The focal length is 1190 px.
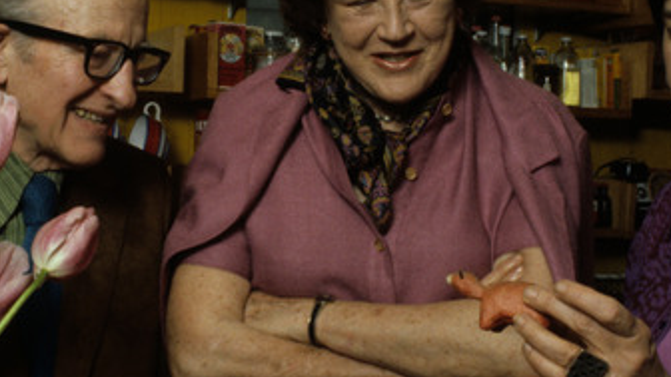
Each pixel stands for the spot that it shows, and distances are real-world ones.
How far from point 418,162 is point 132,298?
1.50ft

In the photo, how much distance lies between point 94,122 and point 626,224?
298cm

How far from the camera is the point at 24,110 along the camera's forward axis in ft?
5.07

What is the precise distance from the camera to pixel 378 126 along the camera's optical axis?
173 cm

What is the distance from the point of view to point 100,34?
1.54 m

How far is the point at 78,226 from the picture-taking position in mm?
885

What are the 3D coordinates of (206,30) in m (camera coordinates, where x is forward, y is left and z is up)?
(3.44, 0.37, 0.46)

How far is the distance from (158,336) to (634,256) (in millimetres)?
761

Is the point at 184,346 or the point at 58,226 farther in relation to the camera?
the point at 184,346

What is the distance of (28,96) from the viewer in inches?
60.7

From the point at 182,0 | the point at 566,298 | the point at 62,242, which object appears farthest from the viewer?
the point at 182,0

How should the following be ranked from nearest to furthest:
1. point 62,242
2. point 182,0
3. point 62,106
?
point 62,242 → point 62,106 → point 182,0

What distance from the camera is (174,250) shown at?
5.48ft

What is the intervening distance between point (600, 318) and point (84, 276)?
2.52ft

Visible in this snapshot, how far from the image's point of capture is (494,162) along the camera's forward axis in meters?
1.75

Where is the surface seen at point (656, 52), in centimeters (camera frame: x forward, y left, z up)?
(428, -110, 47)

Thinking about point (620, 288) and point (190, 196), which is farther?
point (620, 288)

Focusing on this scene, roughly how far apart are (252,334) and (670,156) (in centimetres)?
341

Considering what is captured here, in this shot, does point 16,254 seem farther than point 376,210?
No

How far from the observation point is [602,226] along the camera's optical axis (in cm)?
420

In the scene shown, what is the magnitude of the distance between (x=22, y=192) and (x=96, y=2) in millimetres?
277

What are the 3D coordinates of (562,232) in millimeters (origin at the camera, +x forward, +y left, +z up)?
(1716, -315, -62)

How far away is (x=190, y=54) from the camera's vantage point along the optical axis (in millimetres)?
3477
